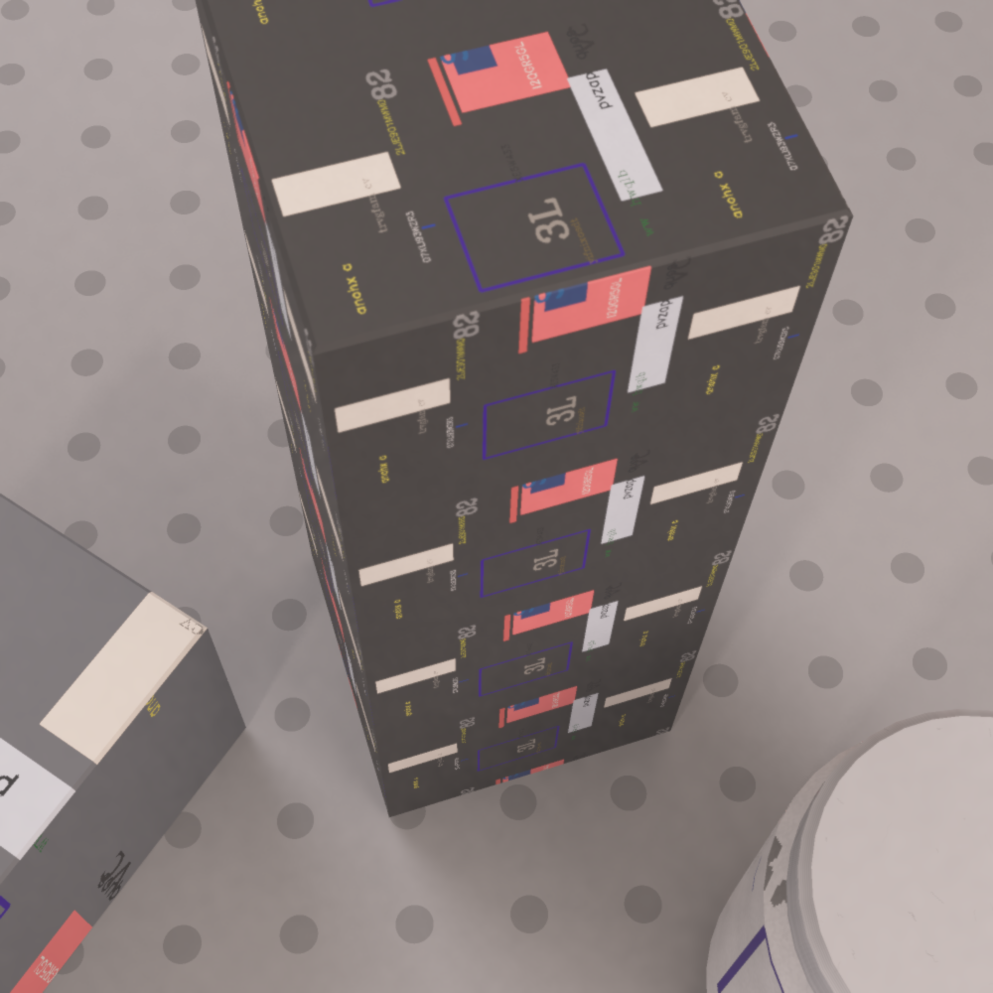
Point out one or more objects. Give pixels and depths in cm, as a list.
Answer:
- box (521, 346): 20.5 cm

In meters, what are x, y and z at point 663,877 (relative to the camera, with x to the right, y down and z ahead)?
(0.040, 0.091, 0.370)

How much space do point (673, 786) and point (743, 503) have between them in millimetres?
127

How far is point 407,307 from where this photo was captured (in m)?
0.194

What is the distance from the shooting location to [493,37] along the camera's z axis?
0.706ft

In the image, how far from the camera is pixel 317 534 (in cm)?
33.3

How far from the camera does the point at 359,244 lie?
198 millimetres

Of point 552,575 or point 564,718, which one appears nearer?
point 552,575

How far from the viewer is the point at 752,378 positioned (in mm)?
234

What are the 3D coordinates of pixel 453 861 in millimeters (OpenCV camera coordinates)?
(-10, 88, 371)

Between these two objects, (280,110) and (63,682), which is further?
(63,682)

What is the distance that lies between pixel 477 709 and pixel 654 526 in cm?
7.5

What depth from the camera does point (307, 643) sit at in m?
0.396

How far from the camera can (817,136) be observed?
0.476m

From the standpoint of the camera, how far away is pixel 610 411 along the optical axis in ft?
0.751

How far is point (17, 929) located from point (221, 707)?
67 millimetres

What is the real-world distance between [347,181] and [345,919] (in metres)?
0.215

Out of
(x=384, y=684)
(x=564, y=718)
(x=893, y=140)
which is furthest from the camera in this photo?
(x=893, y=140)
